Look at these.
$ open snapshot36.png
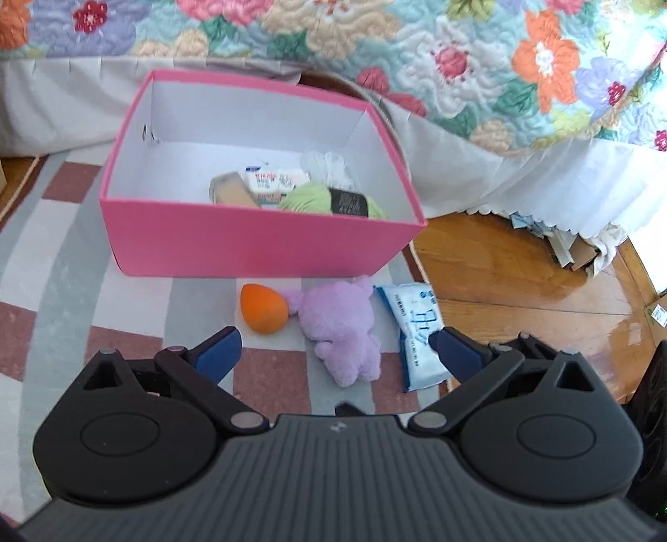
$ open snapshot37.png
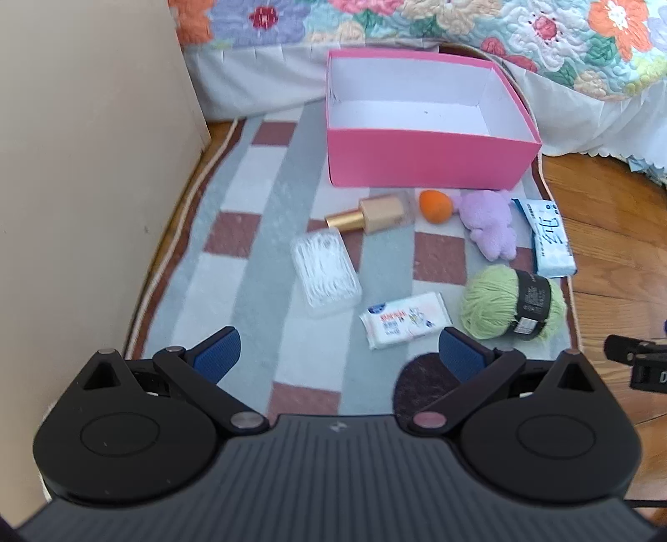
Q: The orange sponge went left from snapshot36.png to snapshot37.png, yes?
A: no
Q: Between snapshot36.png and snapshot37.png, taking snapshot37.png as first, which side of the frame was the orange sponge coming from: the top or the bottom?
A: the top
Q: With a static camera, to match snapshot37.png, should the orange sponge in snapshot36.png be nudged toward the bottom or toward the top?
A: toward the top
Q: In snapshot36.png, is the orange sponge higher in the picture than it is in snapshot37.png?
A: no
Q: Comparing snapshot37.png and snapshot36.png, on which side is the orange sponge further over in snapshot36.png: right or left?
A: left
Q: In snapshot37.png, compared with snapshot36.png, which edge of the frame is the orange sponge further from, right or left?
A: left
